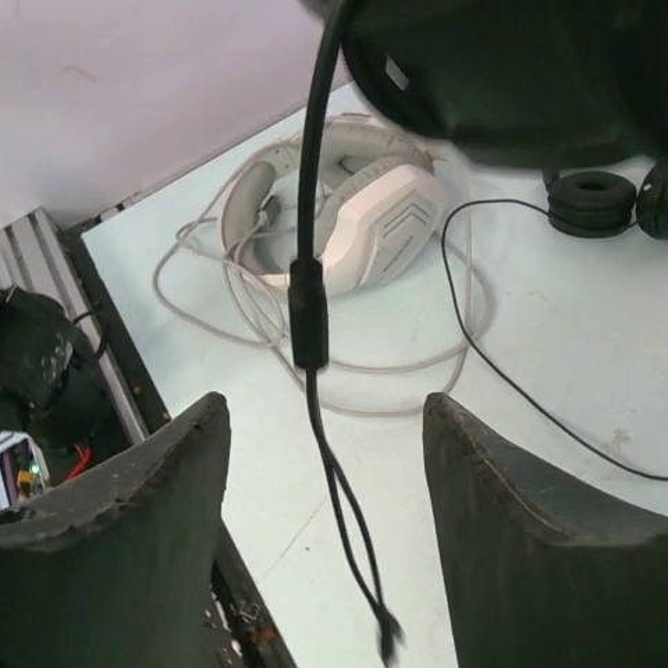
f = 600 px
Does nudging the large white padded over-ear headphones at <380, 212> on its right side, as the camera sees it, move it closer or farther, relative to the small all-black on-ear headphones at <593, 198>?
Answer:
Farther
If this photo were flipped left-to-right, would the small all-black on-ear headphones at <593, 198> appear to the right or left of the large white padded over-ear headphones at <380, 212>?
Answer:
Left
